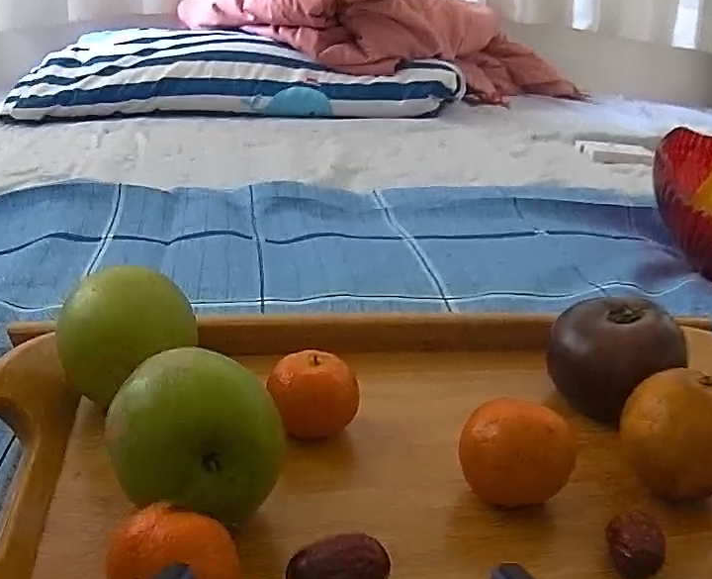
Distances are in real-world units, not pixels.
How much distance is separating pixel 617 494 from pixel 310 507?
0.12 m

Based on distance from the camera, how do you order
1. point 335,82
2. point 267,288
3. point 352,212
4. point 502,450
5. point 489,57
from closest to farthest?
point 502,450
point 267,288
point 352,212
point 335,82
point 489,57

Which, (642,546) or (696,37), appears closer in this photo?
(642,546)

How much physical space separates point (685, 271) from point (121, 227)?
0.43 m

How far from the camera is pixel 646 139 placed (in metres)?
1.08

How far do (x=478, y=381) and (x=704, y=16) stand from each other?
1767mm

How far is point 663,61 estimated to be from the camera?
1.74 metres

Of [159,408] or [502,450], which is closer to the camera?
[159,408]

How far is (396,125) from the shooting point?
1021 millimetres

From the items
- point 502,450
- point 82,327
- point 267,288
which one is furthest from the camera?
point 267,288

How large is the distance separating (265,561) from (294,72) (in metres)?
0.95

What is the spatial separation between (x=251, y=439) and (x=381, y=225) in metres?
0.36

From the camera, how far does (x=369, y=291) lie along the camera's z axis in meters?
0.45

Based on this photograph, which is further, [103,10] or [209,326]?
[103,10]

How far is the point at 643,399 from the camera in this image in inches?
10.52

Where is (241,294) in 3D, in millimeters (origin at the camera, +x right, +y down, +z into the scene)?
(-67, 2, 434)

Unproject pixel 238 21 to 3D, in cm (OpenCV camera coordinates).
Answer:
(-19.6, -46.2, 119.7)

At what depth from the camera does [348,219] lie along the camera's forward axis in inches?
22.77

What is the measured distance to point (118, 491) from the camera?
255mm

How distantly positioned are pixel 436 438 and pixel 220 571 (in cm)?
13.4

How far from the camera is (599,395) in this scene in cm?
30.7

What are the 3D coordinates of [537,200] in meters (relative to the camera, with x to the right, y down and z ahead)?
(0.157, -0.080, 0.630)

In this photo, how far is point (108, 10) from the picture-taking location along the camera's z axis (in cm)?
149.2
